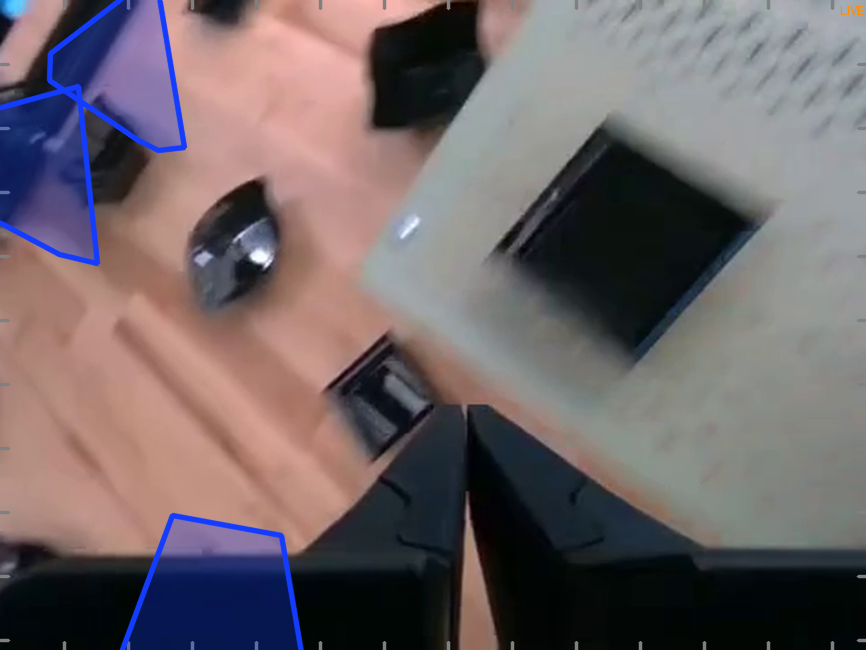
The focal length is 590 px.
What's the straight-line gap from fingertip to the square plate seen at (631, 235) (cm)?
The square plate seen at (631, 235) is 11.1cm away.
